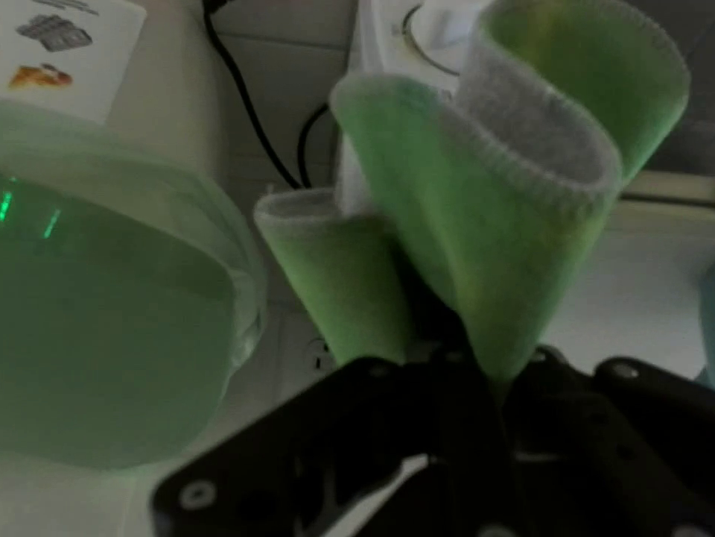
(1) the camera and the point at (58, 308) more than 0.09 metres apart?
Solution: yes
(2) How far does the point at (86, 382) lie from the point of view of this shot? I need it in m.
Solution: 0.231
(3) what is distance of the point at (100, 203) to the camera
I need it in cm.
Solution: 19.4
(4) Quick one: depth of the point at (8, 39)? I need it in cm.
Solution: 23.7
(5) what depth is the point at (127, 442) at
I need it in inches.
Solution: 10.6
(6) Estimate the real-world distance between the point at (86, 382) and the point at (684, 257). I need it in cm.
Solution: 23.7
